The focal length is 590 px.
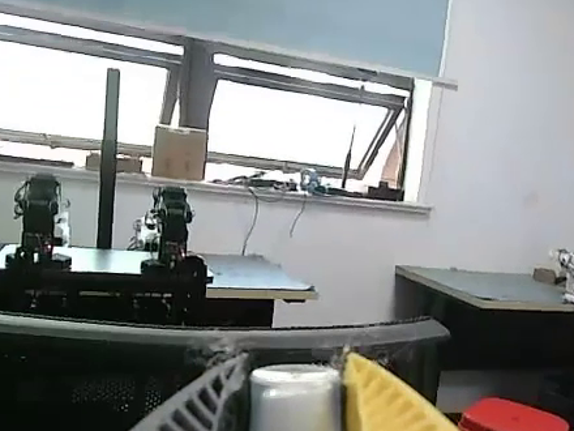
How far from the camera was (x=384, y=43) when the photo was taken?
2.420m

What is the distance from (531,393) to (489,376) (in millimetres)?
246

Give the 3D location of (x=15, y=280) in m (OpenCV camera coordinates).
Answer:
(-0.491, 0.118, 1.088)

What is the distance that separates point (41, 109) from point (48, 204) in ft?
4.081

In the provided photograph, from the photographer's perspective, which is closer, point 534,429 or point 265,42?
point 534,429

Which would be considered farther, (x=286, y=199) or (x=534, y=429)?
(x=286, y=199)

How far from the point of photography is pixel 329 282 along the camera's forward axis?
2.403 m

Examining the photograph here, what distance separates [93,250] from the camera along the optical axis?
1.365 metres

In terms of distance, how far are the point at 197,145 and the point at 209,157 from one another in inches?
7.13

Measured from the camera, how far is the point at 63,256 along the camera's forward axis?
1.193 meters

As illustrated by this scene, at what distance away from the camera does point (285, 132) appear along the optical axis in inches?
97.40

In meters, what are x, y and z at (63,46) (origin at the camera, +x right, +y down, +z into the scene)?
(-0.786, -0.593, 2.157)

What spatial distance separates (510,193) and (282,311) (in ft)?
3.933

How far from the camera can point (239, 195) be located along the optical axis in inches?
89.03

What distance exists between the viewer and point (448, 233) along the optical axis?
2.586 m

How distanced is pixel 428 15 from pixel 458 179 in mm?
700

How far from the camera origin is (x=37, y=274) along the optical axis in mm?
1093

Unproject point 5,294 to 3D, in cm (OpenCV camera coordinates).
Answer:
(-51.3, 14.5, 109.9)

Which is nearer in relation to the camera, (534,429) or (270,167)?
(534,429)

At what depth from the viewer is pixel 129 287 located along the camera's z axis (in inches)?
44.79

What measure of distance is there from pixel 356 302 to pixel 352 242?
0.843ft
